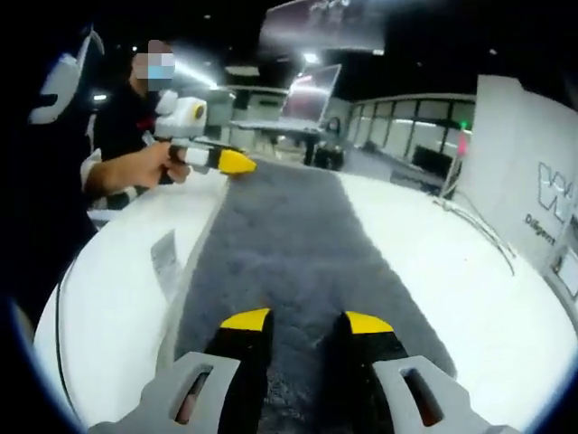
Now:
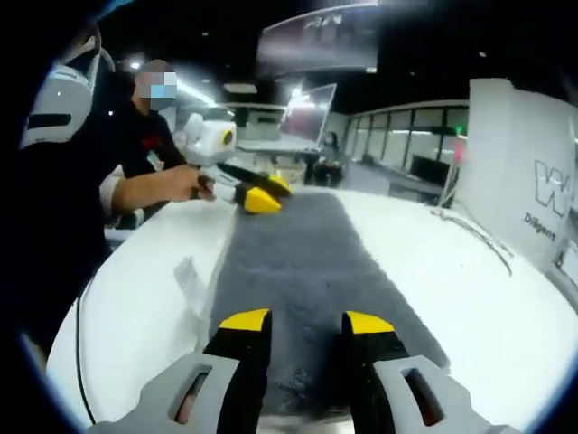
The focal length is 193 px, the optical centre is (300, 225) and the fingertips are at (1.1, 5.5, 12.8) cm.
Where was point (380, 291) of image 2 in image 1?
[382, 283]
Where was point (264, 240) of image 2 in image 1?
[252, 221]
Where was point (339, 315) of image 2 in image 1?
[337, 312]
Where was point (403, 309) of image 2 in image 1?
[406, 305]
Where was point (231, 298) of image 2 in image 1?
[214, 286]
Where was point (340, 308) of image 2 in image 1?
[337, 302]
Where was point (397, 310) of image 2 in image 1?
[400, 306]
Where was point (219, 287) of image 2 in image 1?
[198, 273]
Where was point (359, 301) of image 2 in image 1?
[358, 294]
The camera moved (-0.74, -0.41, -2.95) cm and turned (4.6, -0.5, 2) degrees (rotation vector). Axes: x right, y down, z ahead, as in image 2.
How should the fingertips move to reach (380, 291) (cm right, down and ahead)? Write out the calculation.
Match in image 1: (382, 283)
Lens distortion: too large to triangulate
Depth ~ 16.6 cm
Right of the camera ~ 7.7 cm
Down from the camera ~ 6.3 cm
Offset = (right, down, depth) - fingertips = (7.7, 6.3, 16.6) - (1.1, 5.5, 12.8) = (6.6, 0.8, 3.8) cm
Between the fingers? no
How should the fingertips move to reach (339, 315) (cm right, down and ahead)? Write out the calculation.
Match in image 1: (337, 312)
Lens distortion: too large to triangulate
Depth ~ 13.7 cm
Right of the camera ~ 3.0 cm
Down from the camera ~ 7.0 cm
Offset = (right, down, depth) - fingertips = (3.0, 7.0, 13.7) - (1.1, 5.5, 12.8) = (1.9, 1.5, 0.9) cm
Between the fingers? maybe
